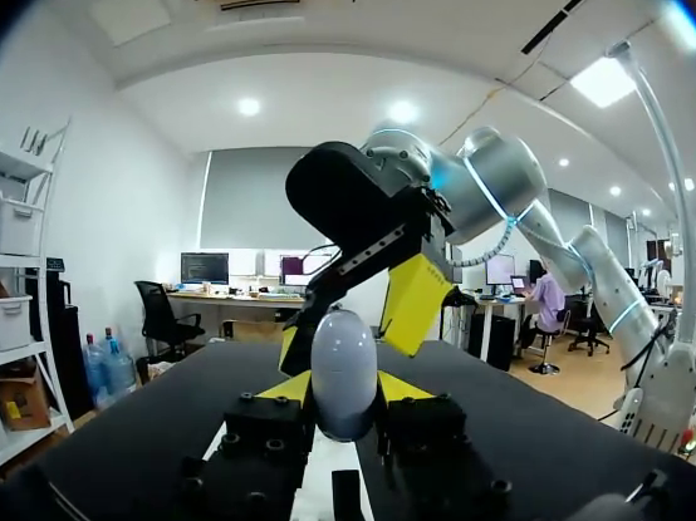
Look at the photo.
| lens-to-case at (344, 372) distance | 0.09 m |
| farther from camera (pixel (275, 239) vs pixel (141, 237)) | pixel (275, 239) |
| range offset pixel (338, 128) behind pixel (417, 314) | 2.44 m |
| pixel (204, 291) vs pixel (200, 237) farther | pixel (200, 237) |
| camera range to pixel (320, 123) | 2.43 m |
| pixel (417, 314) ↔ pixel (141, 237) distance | 2.78 m |
